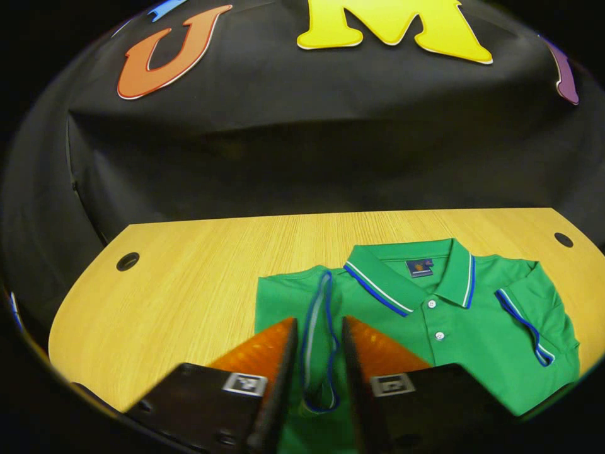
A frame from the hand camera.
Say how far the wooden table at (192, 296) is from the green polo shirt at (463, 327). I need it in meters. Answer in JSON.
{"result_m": 0.300}

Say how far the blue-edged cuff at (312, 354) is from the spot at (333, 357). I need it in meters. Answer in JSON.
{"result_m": 0.017}

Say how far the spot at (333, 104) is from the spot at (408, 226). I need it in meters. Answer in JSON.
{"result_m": 0.248}

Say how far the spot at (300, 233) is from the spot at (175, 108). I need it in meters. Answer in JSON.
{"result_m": 0.350}

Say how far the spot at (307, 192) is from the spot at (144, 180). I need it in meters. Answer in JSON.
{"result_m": 0.380}

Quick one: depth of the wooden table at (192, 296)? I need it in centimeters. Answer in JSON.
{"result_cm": 20.6}

